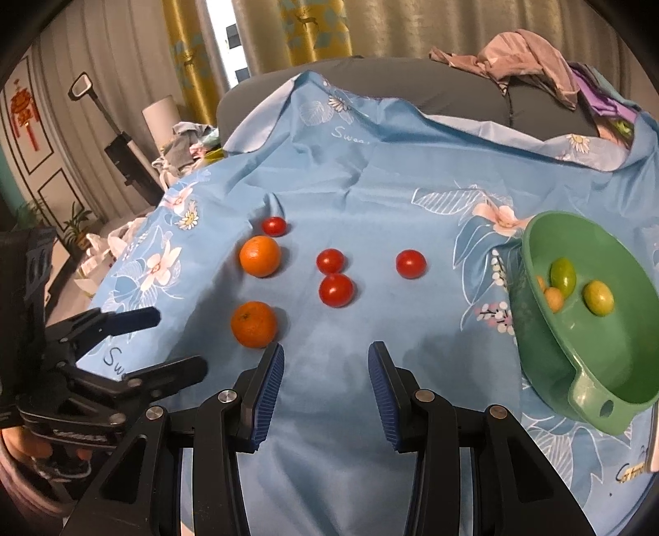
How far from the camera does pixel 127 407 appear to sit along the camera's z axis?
78 millimetres

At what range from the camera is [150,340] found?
23.8cm

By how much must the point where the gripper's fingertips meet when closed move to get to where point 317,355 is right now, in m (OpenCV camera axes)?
(-0.010, 0.025, 0.079)

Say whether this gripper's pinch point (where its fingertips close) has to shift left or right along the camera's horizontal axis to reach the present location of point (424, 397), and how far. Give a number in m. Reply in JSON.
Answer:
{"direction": "right", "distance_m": 0.032}

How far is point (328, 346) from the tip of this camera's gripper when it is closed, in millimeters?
85

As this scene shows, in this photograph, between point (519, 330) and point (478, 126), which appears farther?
point (478, 126)

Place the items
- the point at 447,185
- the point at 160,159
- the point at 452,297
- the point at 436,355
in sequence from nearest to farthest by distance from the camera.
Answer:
the point at 436,355 < the point at 452,297 < the point at 447,185 < the point at 160,159

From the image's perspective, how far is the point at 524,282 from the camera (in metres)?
0.143

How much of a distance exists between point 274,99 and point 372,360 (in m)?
0.616

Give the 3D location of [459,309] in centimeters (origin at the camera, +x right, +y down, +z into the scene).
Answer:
(12.0, 2.4, 21.0)

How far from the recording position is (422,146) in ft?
1.481

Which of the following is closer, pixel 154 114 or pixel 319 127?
pixel 319 127

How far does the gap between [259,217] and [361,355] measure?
0.705 ft

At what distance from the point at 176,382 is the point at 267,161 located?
477mm

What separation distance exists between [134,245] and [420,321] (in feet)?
1.621

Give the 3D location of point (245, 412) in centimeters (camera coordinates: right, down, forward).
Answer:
(-2.7, 4.2, 7.1)

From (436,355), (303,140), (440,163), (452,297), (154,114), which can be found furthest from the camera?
(154,114)

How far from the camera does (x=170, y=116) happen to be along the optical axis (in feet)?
2.562

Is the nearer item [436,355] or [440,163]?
[436,355]

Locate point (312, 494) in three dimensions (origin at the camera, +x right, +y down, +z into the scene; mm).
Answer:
(-10, 142, 126)

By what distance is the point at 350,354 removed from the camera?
204 mm

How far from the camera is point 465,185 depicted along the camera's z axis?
33.1 cm

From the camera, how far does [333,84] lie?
442 mm

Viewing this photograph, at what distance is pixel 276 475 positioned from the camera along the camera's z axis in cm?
13.3

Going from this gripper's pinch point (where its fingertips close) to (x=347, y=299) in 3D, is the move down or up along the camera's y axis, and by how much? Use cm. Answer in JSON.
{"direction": "up", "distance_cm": 2.1}

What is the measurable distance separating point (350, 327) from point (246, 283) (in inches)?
5.12

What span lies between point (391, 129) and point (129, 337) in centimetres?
58.9
